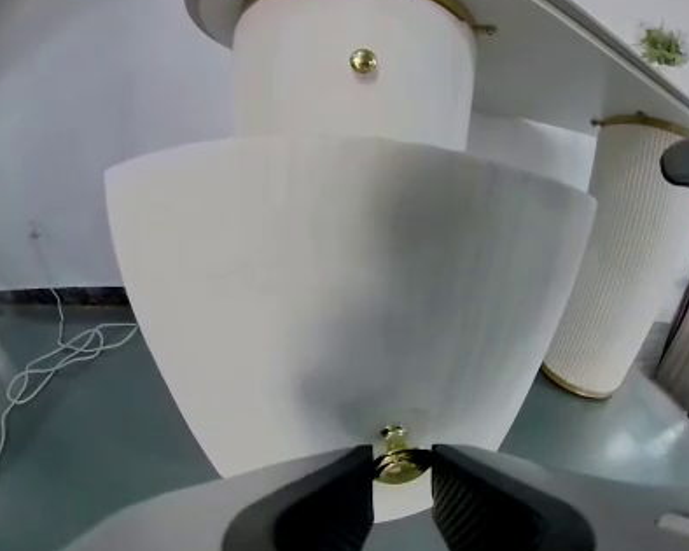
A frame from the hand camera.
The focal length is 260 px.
Work out which of the point at <187, 441> and the point at <306, 104> is closer to the camera. The point at <306, 104>.
Quick one: the point at <480, 128> or the point at <182, 427>, which is farther out from the camera? The point at <480, 128>.
How far off is the point at <632, 195> from whoever took this picture? 37.5 cm.
Does the point at <646, 329> fall at a range of less than 30 cm from the camera? No.
depth of the point at <562, 455> 36.4 cm.
